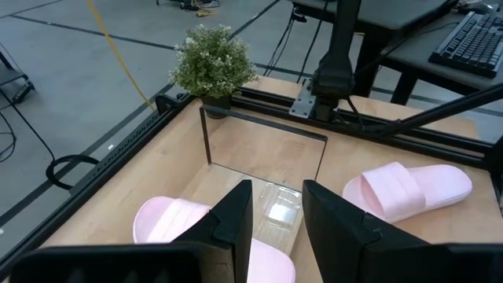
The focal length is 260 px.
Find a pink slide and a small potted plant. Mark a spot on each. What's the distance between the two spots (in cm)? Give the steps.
Pink slide: at (397, 192), depth ≈ 43.0 cm
Small potted plant: at (214, 70), depth ≈ 52.6 cm
Offset in the image plane ≈ 40.2 cm
Depth offset = 52.6 - 43.0 = 9.6 cm
Total distance = sqrt(offset in the image plane^2 + depth offset^2) = sqrt(40.2^2 + 9.6^2) = 41.3 cm
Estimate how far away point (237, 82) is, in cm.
56.6
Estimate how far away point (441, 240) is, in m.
0.426
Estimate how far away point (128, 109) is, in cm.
215.8
